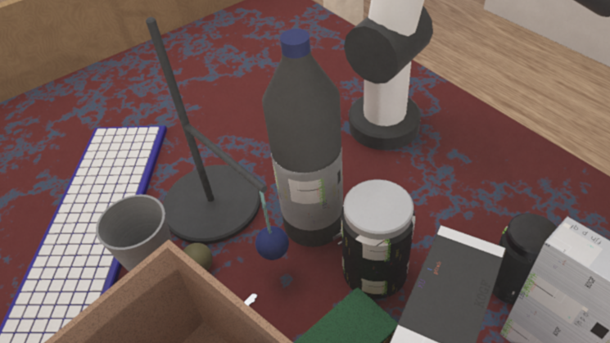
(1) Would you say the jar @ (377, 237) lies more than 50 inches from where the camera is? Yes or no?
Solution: no
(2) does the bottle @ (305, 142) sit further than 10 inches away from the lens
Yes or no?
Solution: yes
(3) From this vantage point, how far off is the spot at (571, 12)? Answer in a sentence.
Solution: Its depth is about 94.5 inches.
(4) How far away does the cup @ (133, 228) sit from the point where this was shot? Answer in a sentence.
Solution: I'd say 26.6 inches.
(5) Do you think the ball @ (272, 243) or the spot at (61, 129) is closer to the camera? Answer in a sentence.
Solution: The ball @ (272, 243) is nearer the lens.
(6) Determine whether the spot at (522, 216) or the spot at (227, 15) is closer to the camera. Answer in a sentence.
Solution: The spot at (522, 216) is the nearer one.
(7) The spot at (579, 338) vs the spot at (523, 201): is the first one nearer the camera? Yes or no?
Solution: yes
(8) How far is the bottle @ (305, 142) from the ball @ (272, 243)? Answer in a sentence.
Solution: I'd say 5.5 inches.
